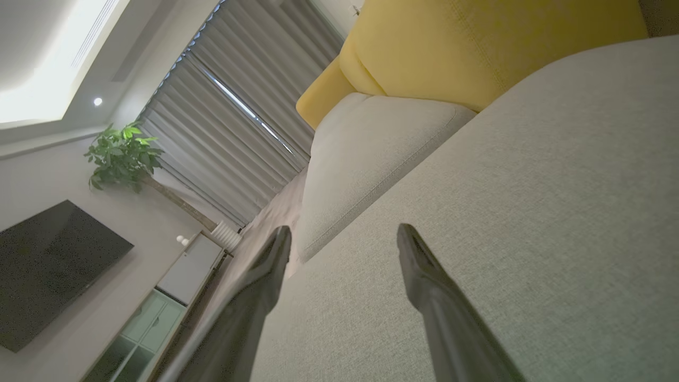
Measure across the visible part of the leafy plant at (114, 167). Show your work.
Physical size: about 77.4 cm
Edge pixels: (97, 189), (143, 134)
Apparent size = sqrt((143 - 97)^2 + (189 - 134)^2) = 72 px
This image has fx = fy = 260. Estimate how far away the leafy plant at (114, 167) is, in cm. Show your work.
Depth = focal length * physical size / apparent size = 260 * 77.4 / 72 = 279.5 cm
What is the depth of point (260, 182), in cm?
384.8
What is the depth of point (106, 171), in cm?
274.7
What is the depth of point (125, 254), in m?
2.411
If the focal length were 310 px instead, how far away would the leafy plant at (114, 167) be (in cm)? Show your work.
Depth = focal length * physical size / apparent size = 310 * 77.4 / 72 = 333.2 cm
